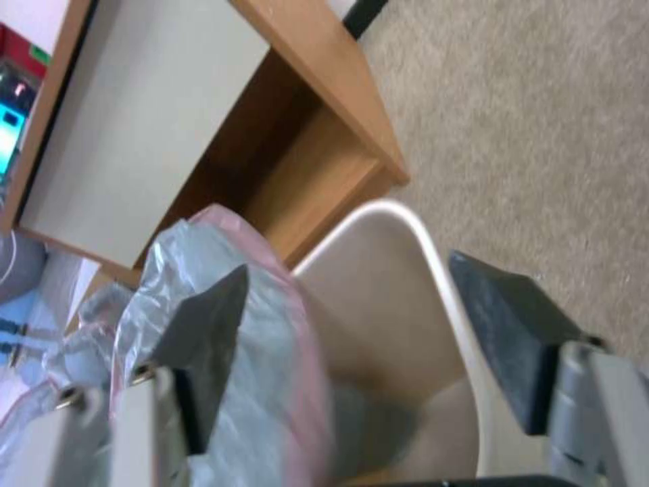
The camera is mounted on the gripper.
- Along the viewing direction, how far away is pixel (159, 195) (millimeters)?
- 464 millimeters
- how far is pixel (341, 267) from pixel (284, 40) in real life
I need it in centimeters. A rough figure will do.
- 22 centimeters
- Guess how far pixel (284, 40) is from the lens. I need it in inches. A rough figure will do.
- 15 inches
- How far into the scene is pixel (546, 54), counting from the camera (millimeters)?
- 454 millimeters
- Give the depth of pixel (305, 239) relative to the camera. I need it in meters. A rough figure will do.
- 0.60 meters
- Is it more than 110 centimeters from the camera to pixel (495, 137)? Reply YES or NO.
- NO
